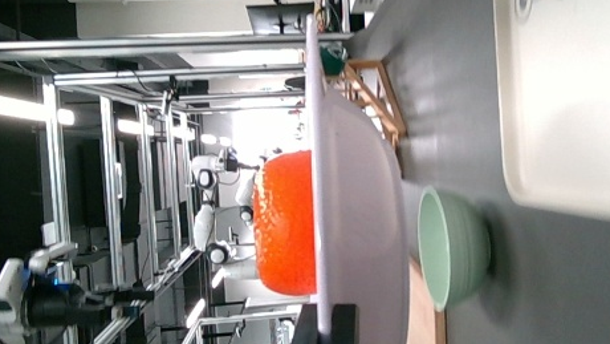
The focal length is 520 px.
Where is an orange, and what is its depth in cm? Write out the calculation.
Location: (285, 222)
Endpoints: (280, 154), (287, 293)
Apparent span = sqrt((287 - 280)**2 + (293 - 154)**2) = 139 px
Actual span ~ 5.9 cm
Depth = focal length * actual span / apparent span = 520 * 5.9 / 139 = 22.1 cm
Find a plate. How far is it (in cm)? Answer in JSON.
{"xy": [362, 225], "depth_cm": 16.8}
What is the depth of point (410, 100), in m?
0.90
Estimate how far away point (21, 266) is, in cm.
78.6
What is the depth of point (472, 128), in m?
0.58
